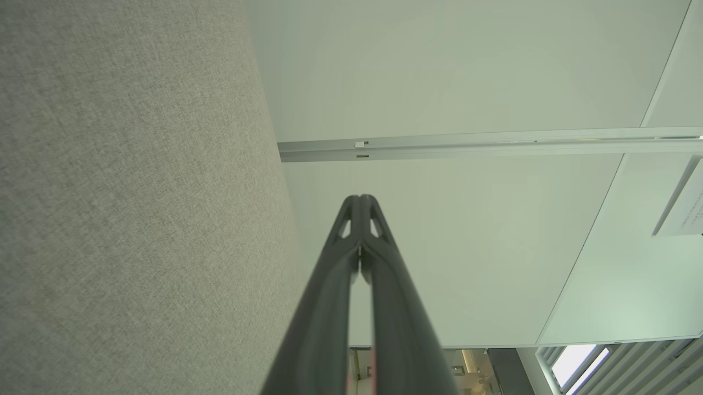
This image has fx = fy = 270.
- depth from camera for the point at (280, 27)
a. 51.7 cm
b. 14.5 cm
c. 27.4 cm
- a
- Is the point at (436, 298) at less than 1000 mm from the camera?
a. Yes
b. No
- a
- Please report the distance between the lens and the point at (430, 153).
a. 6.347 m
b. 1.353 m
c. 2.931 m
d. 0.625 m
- d
